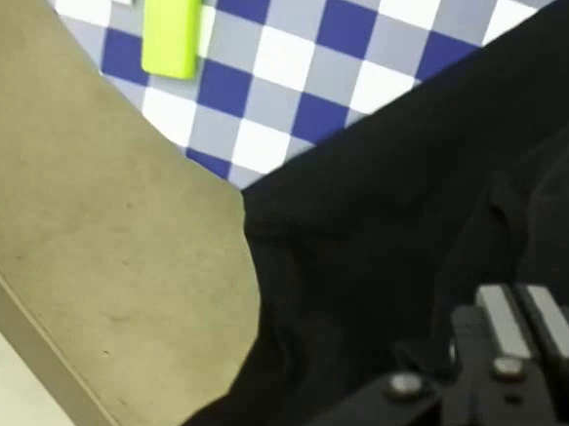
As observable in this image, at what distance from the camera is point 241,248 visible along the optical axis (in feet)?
5.484

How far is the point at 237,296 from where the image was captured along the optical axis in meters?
1.716

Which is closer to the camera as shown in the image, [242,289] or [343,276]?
[343,276]

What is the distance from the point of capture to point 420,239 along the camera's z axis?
2.027 feet

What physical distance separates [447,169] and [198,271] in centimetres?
117.3

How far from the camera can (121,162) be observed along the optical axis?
1671 mm

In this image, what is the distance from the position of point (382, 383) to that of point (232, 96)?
1.822ft

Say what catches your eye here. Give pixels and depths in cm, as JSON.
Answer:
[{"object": "black shirt", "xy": [381, 179], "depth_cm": 63.1}]

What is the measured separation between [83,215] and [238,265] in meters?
0.377

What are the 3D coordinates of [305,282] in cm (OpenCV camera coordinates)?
(2.0, 6.1, 63.1)

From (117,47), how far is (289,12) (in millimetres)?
160

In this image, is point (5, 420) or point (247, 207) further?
point (5, 420)

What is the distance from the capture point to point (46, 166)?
171.9 centimetres

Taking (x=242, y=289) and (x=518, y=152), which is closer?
(x=518, y=152)

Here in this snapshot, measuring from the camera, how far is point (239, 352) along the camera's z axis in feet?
5.795

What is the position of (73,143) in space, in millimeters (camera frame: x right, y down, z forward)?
(-461, -151, 1684)

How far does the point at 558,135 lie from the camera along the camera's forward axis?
54.0 centimetres

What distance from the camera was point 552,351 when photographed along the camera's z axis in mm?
133
